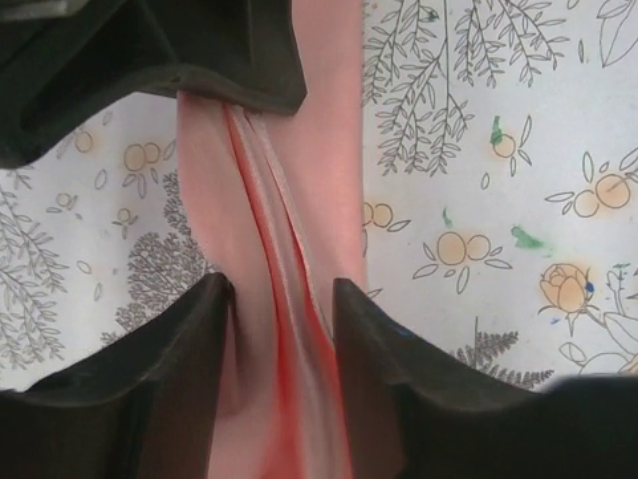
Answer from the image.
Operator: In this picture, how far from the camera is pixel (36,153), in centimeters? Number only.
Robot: 6.9
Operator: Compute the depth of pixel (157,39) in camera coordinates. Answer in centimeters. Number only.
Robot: 9.1
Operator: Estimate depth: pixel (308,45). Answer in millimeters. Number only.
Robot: 197
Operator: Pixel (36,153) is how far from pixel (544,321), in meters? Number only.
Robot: 0.188
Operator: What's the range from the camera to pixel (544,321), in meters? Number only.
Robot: 0.203
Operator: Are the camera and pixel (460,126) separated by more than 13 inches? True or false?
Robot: False.
